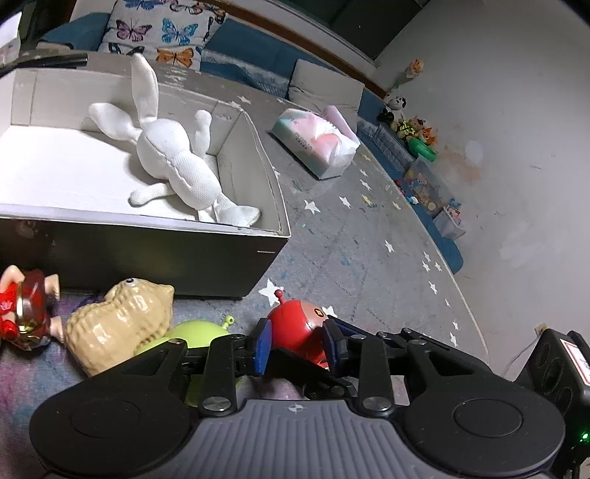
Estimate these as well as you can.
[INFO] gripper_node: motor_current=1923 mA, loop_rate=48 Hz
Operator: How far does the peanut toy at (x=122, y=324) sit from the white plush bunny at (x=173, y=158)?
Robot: My estimate is 14.6 centimetres.
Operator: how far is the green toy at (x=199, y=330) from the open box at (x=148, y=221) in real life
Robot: About 6.1 centimetres, straight-line.
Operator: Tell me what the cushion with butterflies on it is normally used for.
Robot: Resting or leaning on
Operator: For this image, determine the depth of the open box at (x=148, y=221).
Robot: Its depth is about 11.7 centimetres.
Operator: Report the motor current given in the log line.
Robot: 1923 mA
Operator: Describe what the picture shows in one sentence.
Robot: A black robotic gripper reaches toward small toys on a grey, star-patterned table, beside a box with a white toy bunny in it.
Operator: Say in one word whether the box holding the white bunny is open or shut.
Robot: Open
